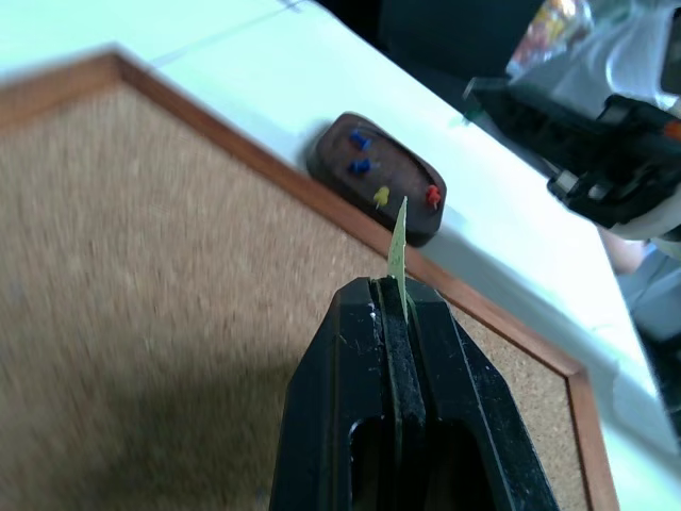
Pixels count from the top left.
Camera distance of the note? I need it in meters. Leave out the unit.
0.113

Could you tell me how far apart the spot at pixel 18,483 and the spot at pixel 20,132 really are? I need it in meters. Leave out the unit.
0.118

What depth would a depth sensor at the camera report for the spot at pixel 96,301? I need it in meters. Leave out the unit.
0.124

How far away from the viewer does the tray seen at 403,162 sit? I need it in meters. Leave out the unit.
0.295

